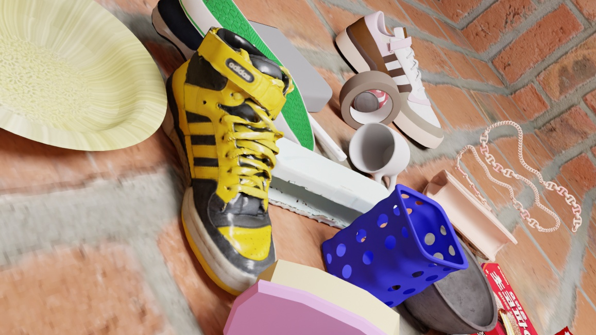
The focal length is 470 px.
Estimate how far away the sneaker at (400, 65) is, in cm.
91.6
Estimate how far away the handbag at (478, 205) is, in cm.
76.3
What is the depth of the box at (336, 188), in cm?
54.4
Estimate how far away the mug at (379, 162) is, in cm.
68.8
